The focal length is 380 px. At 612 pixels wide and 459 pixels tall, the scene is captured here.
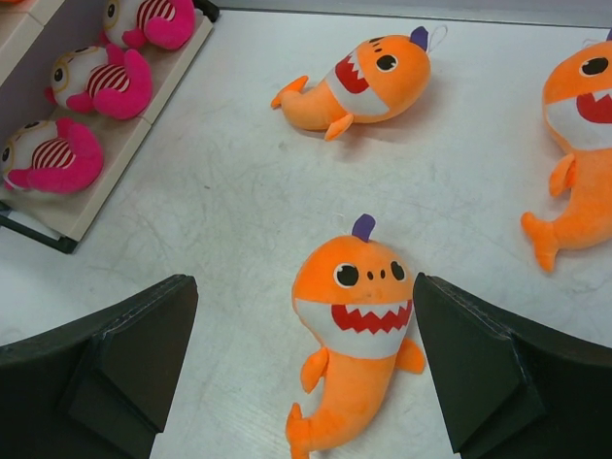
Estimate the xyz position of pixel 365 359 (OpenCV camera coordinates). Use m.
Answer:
(0.055, 0.121, 0.354)

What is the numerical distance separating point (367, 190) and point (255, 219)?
0.156 meters

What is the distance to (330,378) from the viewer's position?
0.367 m

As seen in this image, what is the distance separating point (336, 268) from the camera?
0.365 m

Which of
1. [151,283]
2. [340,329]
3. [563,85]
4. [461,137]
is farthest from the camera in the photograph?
[151,283]

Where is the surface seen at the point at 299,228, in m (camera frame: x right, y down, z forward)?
(-0.008, -0.001, 0.499)

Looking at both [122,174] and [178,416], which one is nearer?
[178,416]

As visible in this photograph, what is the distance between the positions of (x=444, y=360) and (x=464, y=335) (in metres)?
0.020

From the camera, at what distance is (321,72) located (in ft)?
1.945

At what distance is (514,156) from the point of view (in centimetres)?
44.9

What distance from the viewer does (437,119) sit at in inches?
19.64

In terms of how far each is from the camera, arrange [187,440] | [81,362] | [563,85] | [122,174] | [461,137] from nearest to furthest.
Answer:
[81,362] → [563,85] → [187,440] → [461,137] → [122,174]

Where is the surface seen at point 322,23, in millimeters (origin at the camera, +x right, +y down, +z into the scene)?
(27, -344, 635)

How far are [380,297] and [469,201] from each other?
178mm

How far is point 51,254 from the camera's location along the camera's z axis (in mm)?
625

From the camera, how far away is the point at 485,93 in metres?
0.492

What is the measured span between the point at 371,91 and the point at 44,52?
0.595m

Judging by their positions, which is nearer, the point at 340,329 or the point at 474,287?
the point at 340,329

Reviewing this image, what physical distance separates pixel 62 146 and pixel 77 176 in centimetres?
5.2

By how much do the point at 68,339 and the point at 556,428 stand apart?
9.6 centimetres

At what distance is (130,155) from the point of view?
0.640 m

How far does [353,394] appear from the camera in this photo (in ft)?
1.168

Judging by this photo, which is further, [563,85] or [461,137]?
[461,137]
